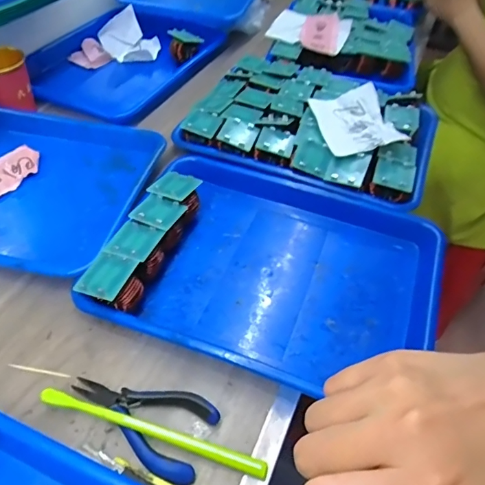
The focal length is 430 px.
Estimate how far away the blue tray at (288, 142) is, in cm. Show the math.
Endpoints: (177, 125), (422, 194)
Real span: about 35.6 cm
Span in the image = sqrt((422 - 177)^2 + (194 - 125)^2) = 255 px
Distance = focal length * real span / span in the image = 430 * 35.6 / 255 = 60.0 cm
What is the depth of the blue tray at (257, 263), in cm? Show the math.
Endpoints: (72, 296), (442, 235)
Real span: about 39.1 cm
Span in the image = sqrt((442 - 72)^2 + (296 - 235)^2) = 375 px
Distance = focal length * real span / span in the image = 430 * 39.1 / 375 = 44.8 cm
